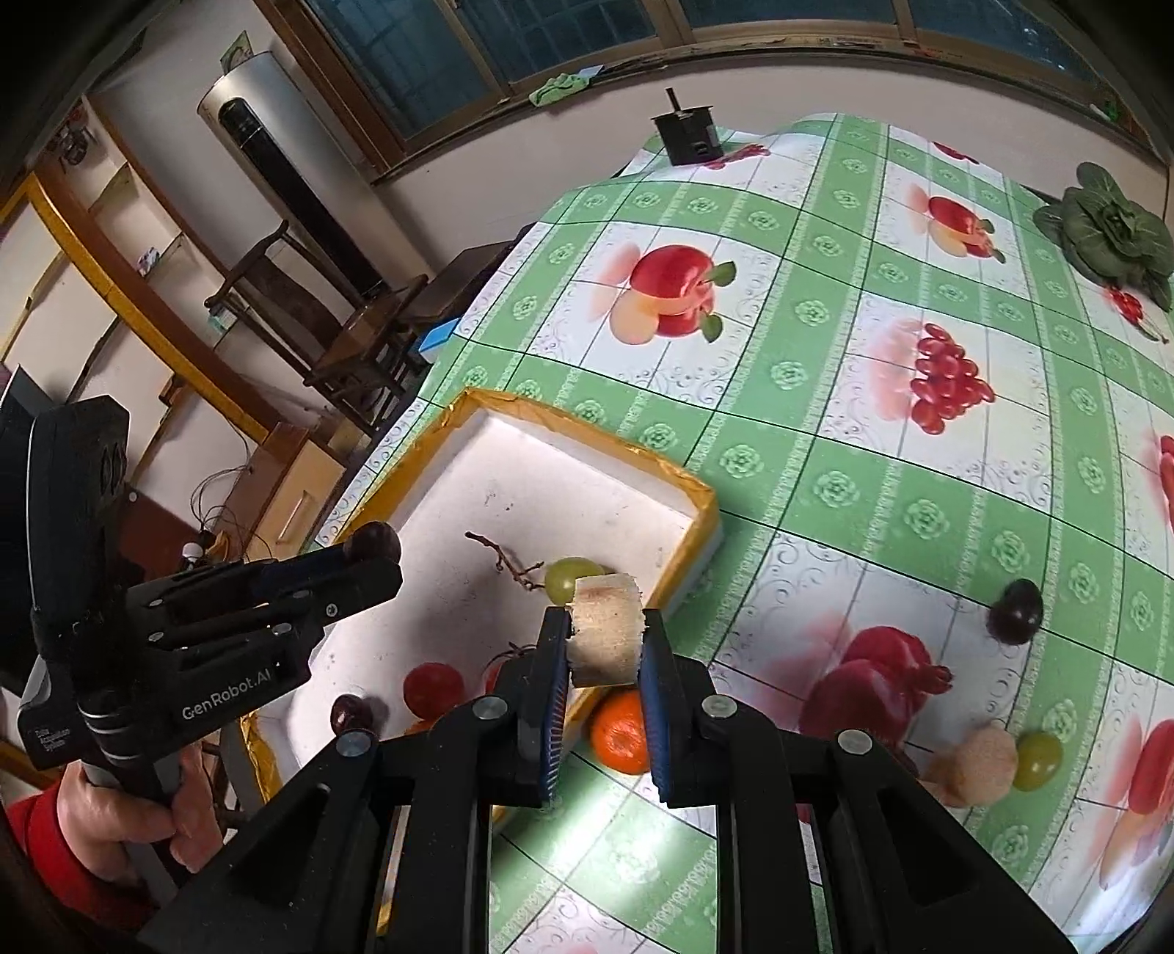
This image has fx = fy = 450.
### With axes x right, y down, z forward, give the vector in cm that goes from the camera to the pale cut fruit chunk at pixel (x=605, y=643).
0.2, 3.4, 10.7

